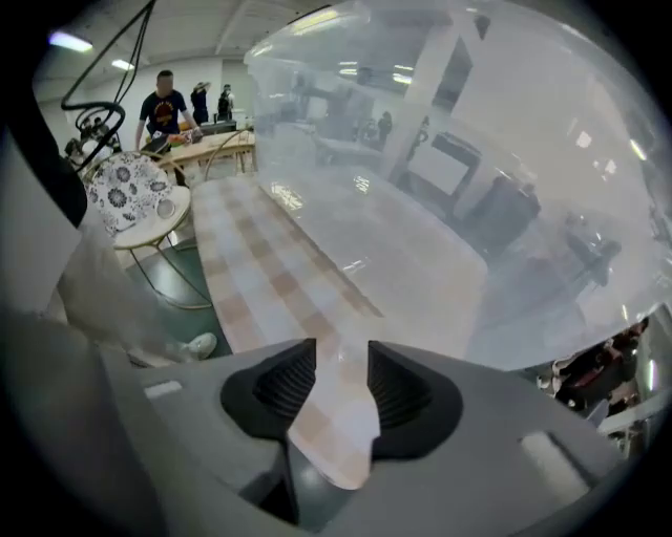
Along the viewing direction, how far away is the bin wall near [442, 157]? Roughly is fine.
13 inches
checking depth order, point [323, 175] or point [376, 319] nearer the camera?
point [376, 319]
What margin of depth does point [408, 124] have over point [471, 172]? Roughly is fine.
2 inches
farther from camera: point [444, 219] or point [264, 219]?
point [444, 219]
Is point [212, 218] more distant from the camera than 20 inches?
no
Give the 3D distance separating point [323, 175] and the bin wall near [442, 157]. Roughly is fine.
14 inches
